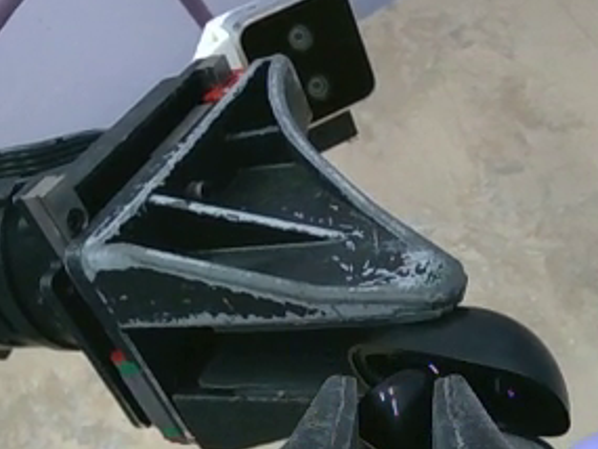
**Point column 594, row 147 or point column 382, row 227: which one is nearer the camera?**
Point column 382, row 227.

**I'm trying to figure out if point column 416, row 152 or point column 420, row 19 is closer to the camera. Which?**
Point column 416, row 152.

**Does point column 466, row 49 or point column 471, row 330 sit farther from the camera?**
Point column 466, row 49.

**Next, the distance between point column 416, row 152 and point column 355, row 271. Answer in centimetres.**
Roughly 34.9 cm.

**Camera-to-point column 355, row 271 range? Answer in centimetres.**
Roughly 17.1 cm.

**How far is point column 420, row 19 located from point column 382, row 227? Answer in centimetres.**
Roughly 43.9 cm.

